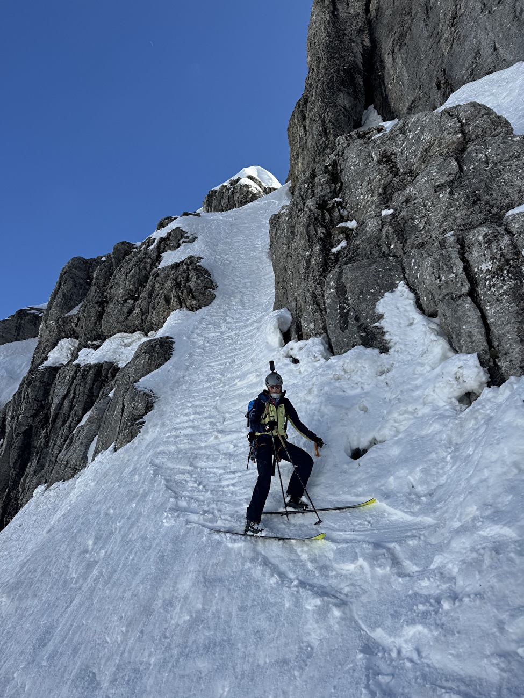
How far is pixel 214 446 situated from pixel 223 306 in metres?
15.2

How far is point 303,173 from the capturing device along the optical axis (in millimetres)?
34531

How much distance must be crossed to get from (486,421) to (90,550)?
26.6 feet

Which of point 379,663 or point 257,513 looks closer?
point 379,663

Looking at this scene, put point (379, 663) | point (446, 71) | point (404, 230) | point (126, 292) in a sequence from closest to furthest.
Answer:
point (379, 663)
point (404, 230)
point (446, 71)
point (126, 292)

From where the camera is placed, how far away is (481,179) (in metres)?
10.6

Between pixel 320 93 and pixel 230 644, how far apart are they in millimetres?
39090

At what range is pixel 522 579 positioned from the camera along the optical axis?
3572mm

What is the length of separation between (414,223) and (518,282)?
4491 millimetres

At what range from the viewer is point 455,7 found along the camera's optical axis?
72.7ft

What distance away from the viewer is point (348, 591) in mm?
4645

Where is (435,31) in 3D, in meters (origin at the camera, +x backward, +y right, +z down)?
(-24.17, 10.82, -19.78)

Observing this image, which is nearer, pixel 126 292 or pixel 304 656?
pixel 304 656

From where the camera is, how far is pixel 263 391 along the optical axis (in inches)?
297

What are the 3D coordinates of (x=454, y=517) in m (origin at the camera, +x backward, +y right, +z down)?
(-4.91, 2.44, 2.14)

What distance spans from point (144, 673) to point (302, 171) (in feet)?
120

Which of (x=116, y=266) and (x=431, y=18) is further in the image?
(x=116, y=266)

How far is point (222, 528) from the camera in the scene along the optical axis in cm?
707

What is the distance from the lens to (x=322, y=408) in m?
9.52

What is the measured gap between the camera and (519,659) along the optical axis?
3.02 meters

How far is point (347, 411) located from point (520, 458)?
4511 mm

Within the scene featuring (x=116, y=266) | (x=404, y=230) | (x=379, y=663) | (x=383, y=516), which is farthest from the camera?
(x=116, y=266)

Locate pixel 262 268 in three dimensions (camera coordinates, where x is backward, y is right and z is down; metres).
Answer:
(-29.80, 0.00, -6.21)
